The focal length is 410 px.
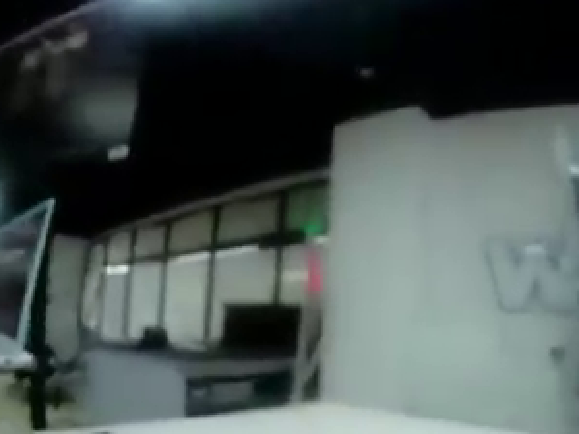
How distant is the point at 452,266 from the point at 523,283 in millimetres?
519

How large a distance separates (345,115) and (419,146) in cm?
66.2

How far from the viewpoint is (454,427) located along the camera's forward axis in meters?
0.803

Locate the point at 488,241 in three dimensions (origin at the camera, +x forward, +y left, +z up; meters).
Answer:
(2.588, -1.361, -0.100)

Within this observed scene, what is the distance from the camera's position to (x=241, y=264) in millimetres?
4276

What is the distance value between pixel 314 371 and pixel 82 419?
1754 millimetres

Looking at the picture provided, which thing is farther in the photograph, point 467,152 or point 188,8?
point 467,152

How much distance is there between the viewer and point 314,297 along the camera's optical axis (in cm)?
291.7

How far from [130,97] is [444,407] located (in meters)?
2.582

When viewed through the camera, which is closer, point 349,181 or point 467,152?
point 467,152

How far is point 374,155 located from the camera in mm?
3133

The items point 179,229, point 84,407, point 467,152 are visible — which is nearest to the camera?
point 84,407

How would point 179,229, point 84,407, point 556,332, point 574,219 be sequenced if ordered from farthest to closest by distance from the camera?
point 179,229, point 84,407, point 556,332, point 574,219

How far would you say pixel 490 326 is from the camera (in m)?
2.383

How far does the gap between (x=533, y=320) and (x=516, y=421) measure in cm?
64.2

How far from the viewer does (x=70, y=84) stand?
1.952ft

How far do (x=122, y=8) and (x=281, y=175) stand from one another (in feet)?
11.810

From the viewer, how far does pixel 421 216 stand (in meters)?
2.852

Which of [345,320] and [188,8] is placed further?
[345,320]

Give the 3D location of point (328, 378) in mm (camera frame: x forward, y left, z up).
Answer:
(2770, -290, -1147)

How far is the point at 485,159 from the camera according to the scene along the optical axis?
2750mm

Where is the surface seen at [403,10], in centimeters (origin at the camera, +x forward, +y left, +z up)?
(217.9, -67.5, 127.0)

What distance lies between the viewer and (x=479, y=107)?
110.22 inches
